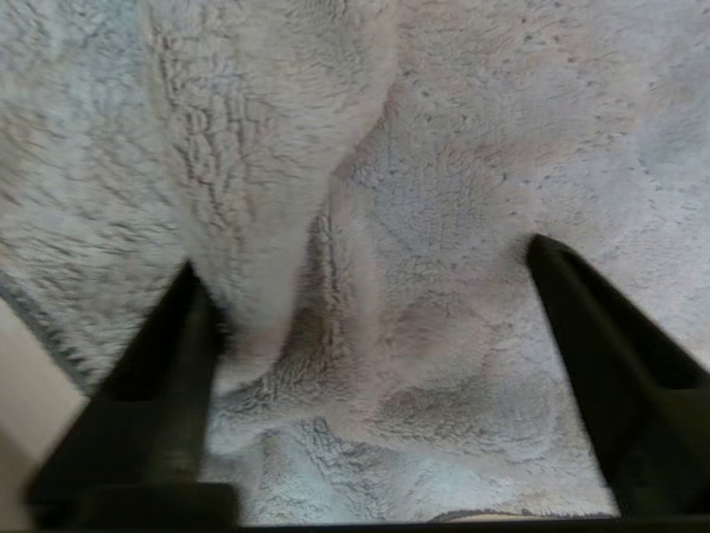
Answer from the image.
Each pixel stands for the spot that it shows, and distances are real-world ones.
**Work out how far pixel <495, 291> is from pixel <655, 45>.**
2.4 inches

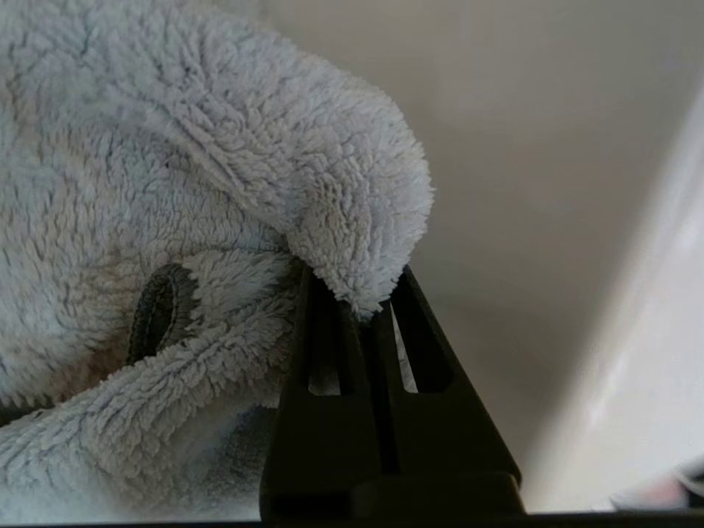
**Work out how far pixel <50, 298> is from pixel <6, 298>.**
0.4 inches

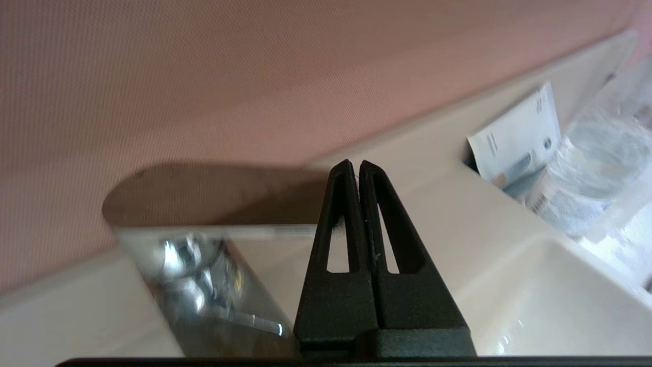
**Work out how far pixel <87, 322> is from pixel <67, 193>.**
4.4 inches

